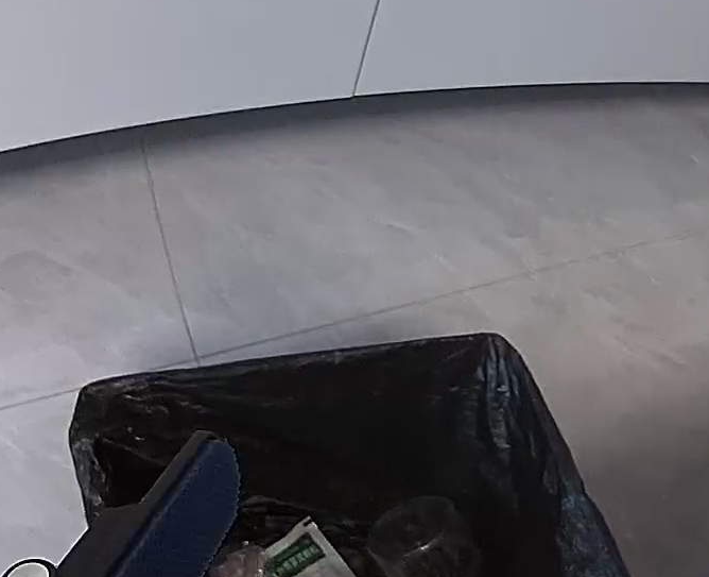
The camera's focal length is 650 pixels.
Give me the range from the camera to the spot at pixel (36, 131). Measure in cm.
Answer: Close to 57.8 centimetres.
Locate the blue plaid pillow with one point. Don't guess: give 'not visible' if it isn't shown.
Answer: not visible
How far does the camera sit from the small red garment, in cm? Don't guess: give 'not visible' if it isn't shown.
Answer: not visible
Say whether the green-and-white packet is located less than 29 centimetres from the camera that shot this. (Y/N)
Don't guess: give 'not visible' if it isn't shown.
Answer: N
